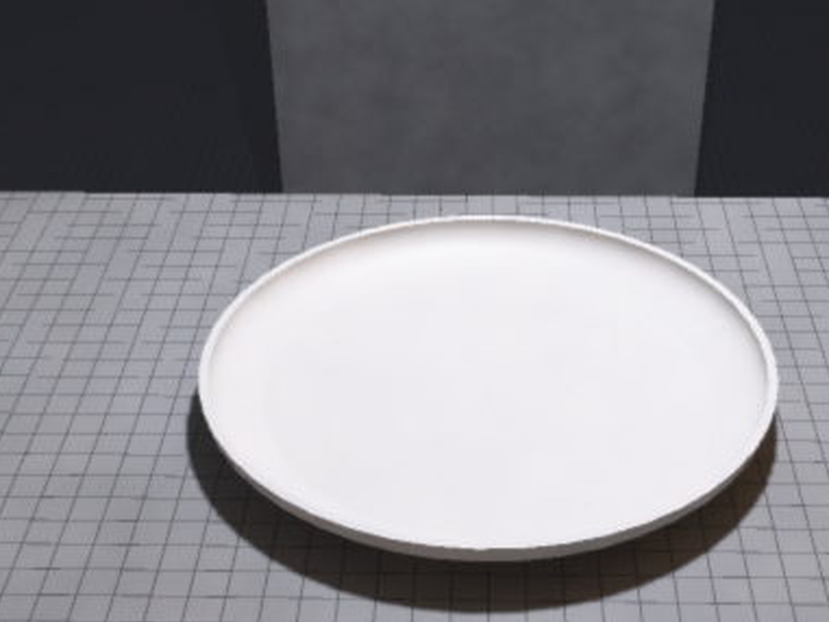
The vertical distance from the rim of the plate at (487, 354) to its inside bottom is 14 millimetres.
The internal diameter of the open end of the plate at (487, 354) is 187 millimetres.
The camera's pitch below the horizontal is 33 degrees.
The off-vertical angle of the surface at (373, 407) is 90 degrees.
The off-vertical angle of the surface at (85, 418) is 90 degrees.
